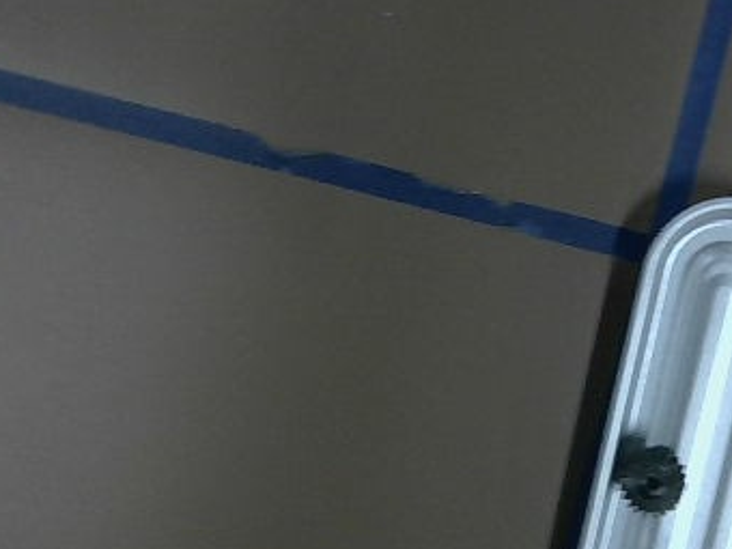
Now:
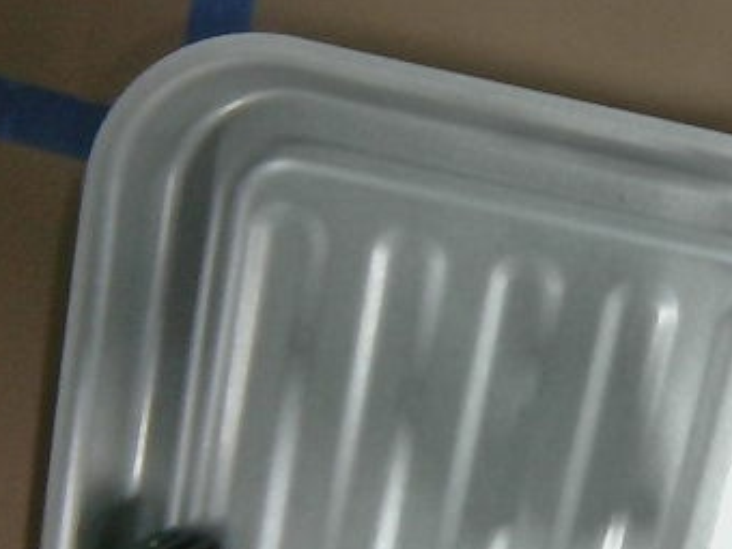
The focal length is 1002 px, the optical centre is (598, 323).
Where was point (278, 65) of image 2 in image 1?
out of view
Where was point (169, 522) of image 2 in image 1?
[651, 443]
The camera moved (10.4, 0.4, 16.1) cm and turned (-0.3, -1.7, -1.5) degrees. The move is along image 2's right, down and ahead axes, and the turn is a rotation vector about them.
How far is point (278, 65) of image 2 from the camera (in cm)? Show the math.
Match in image 1: out of view, so can't triangulate
Depth by eye ≈ 15.8 cm
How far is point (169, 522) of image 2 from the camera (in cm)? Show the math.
Match in image 1: (651, 443)
Lens distortion: small
Corrected for the turn = (651, 443) rotated by (0.3, 1.7, 1.5) degrees = (678, 440)
Shift in x = 678 - 169 = 509 px
Pixels from centre = 678 - 598 = 80 px
Depth = (focal length · move right - pixels from centre · move ahead) / shift = (1002 · 10.4 - 80 · 16.1) / 509 = (10420.8 - 1288) / 509 = 9132.8 / 509 = 17.9 cm
